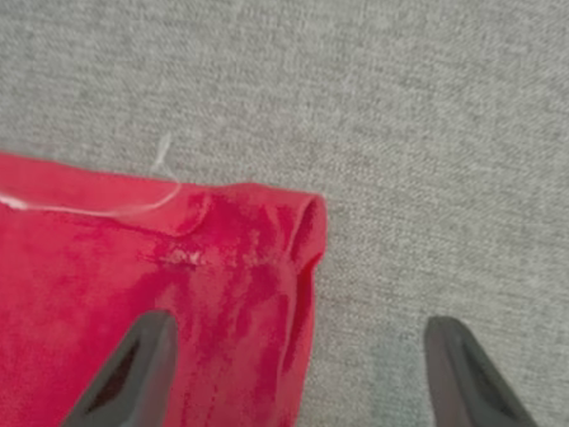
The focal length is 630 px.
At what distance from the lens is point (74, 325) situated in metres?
0.13

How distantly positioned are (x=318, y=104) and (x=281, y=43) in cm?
1.6

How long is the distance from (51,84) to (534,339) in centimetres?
12.1

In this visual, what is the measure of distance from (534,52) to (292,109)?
5.8cm

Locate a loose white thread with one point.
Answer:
[10,201]

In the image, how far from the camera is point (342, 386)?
0.13m

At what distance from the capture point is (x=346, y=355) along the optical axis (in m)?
0.13

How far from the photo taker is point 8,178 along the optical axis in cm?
13.1

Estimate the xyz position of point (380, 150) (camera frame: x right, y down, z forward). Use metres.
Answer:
(0.021, -0.014, 0.141)

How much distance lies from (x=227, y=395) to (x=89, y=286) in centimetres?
3.7

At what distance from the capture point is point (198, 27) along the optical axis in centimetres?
14.2

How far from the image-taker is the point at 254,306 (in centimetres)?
13.1

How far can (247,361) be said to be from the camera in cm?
13.0

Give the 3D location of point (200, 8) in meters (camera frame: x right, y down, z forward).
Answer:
(-0.019, -0.046, 0.143)

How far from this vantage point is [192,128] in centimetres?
13.8
